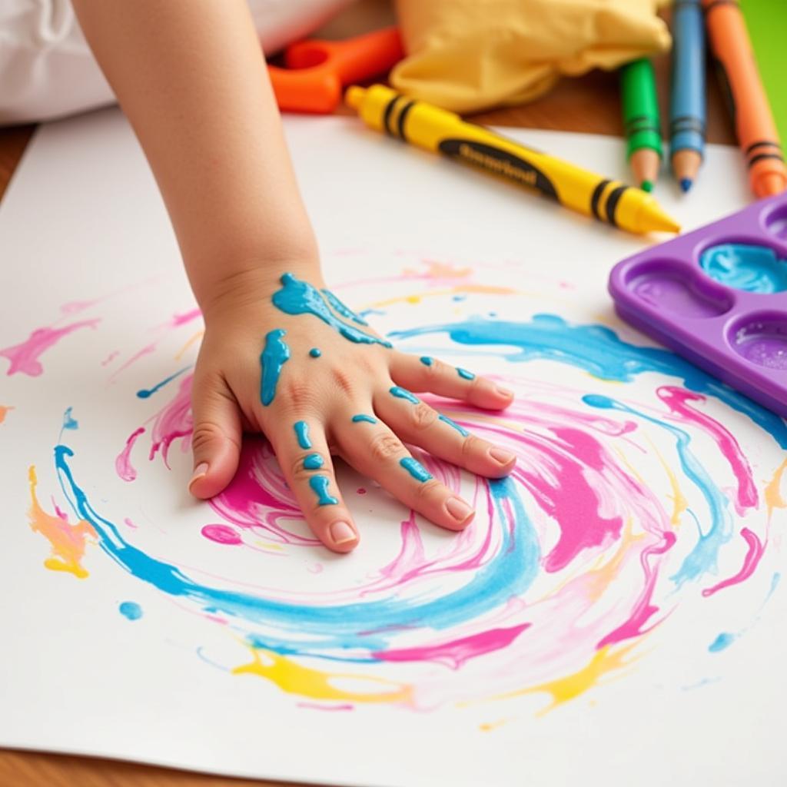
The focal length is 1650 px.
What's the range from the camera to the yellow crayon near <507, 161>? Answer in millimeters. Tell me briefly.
Close to 548 mm.

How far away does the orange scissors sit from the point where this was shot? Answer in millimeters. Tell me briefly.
Roughly 592 mm from the viewpoint.

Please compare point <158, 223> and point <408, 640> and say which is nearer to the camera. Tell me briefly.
point <408, 640>

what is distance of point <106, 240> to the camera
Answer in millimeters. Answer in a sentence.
It's about 521 mm away.

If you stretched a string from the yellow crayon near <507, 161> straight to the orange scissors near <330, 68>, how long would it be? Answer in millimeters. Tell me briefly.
Around 85 mm.

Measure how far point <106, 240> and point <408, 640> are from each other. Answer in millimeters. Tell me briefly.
Best guess: 194 mm.

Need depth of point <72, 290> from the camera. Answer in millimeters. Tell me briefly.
499 mm, roughly.

